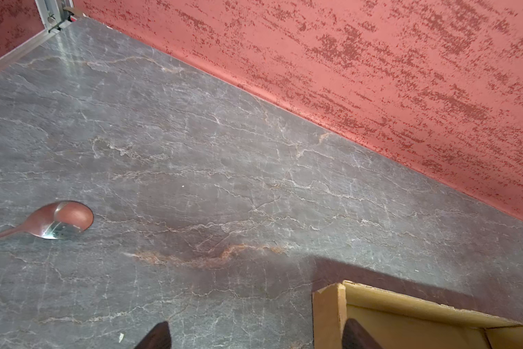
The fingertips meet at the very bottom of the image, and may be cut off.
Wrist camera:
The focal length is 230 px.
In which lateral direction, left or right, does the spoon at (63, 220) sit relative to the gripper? left
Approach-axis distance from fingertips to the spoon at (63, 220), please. 123 mm
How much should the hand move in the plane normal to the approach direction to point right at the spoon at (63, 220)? left by 174 mm and down by 23 mm
